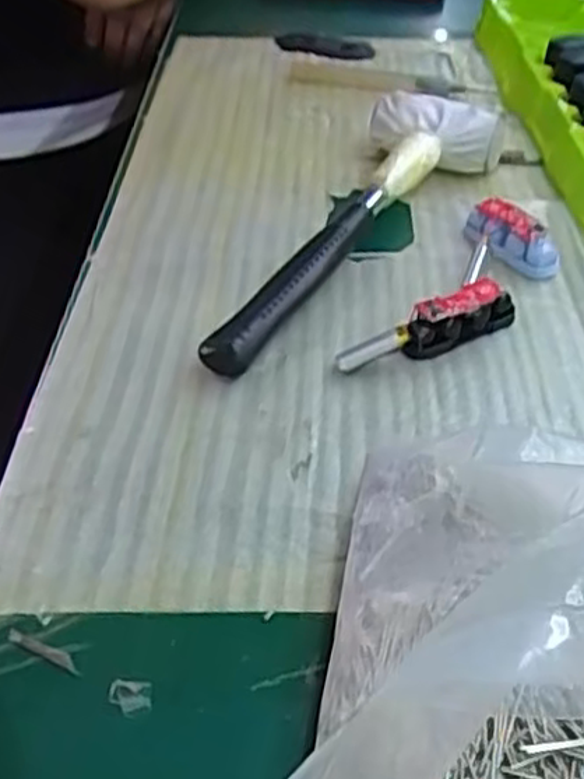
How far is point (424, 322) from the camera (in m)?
0.388
